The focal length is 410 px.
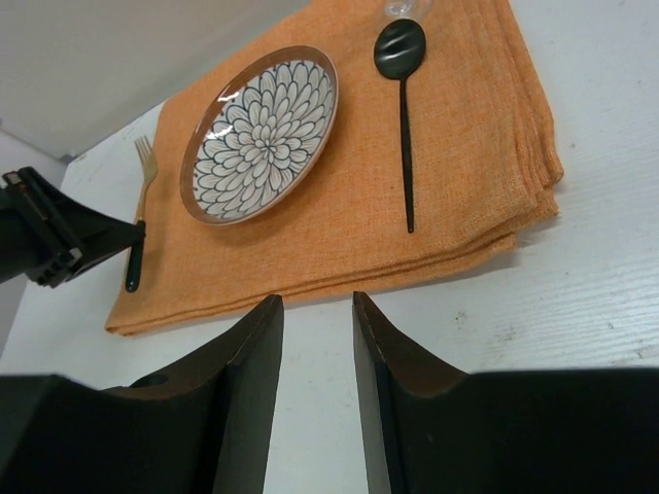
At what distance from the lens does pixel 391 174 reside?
32.5 cm

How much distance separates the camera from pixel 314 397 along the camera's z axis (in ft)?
0.991

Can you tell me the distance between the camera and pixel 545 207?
24.6cm

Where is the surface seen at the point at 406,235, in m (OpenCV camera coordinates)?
(0.054, -0.011, 0.293)

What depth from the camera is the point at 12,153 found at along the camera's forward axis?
781 millimetres

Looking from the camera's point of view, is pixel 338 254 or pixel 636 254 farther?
pixel 338 254

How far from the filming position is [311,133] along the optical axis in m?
0.392

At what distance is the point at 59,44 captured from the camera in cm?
58.8

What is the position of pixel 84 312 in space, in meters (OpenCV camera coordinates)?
(-0.331, 0.084, 0.541)

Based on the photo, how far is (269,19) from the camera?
55.0 cm

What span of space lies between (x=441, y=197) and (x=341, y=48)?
23.1 cm

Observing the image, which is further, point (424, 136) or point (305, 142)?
point (305, 142)

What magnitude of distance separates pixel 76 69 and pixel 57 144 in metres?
0.233

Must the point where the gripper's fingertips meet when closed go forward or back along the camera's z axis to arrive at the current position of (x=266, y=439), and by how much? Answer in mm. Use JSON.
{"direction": "back", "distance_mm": 39}

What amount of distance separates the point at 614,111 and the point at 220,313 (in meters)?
0.346

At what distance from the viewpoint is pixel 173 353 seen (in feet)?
1.342

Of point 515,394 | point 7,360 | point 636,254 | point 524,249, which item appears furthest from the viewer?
point 7,360

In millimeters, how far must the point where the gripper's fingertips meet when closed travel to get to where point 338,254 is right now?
167

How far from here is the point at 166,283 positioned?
0.434 metres

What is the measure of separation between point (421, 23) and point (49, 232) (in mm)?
379

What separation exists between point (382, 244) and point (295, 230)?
0.094 meters

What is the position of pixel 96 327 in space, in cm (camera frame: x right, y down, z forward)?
(-29.7, 9.8, 51.0)

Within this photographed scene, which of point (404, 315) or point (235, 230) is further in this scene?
point (235, 230)

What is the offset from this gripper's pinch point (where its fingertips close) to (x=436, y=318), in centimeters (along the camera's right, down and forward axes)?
(7.6, 2.7, 12.5)

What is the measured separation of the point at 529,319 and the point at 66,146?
2.919 ft

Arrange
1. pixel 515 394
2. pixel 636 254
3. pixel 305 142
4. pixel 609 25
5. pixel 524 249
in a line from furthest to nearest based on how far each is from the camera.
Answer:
pixel 305 142 > pixel 609 25 > pixel 524 249 > pixel 636 254 > pixel 515 394

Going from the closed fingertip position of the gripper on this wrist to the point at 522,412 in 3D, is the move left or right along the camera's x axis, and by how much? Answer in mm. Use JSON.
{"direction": "right", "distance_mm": 20}
